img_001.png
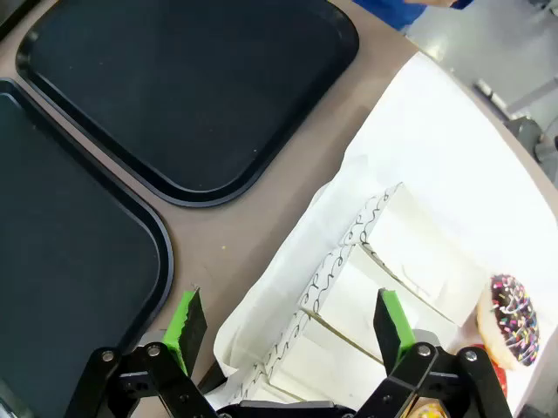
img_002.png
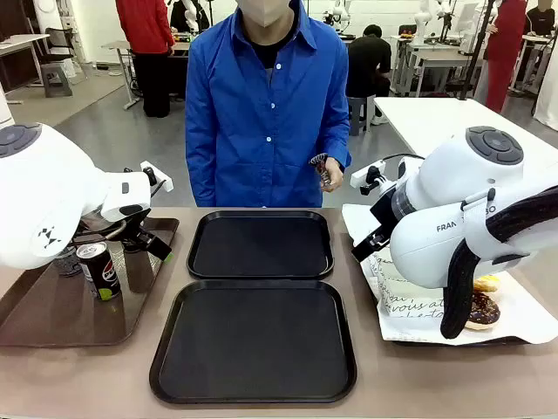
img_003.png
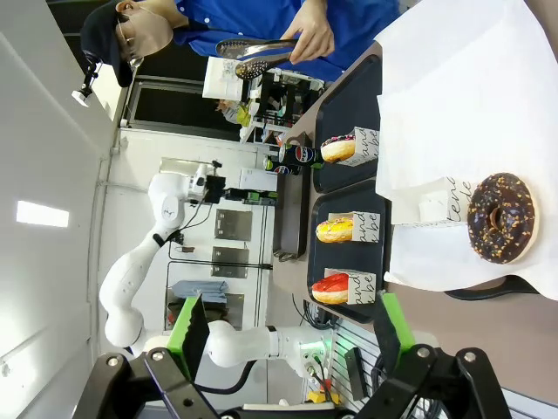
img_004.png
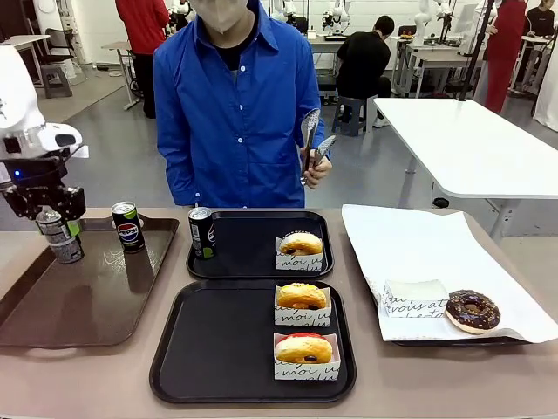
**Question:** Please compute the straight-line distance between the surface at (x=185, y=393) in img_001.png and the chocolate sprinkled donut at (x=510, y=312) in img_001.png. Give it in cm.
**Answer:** 27.7 centimeters.

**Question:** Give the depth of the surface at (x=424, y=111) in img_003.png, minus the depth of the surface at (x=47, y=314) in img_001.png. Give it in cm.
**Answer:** 17.8 centimeters.

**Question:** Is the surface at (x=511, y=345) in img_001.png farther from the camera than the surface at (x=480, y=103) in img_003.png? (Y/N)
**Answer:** N.

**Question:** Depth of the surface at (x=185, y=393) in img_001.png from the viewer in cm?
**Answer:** 7.7 centimeters.

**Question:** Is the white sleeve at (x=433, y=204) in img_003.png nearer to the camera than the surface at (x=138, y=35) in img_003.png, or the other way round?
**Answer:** The white sleeve at (x=433, y=204) in img_003.png.

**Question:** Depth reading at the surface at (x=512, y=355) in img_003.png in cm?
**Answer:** 25.0 centimeters.

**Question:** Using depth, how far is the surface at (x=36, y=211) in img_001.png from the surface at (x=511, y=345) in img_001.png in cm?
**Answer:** 44.5 centimeters.

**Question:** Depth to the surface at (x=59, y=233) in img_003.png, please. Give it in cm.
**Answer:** 257.1 centimeters.

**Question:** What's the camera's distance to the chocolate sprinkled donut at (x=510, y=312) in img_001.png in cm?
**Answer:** 22.0 centimeters.

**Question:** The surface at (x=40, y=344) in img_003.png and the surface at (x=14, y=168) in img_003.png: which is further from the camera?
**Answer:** The surface at (x=40, y=344) in img_003.png.

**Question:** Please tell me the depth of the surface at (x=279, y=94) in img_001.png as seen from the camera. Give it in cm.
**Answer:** 27.9 centimeters.

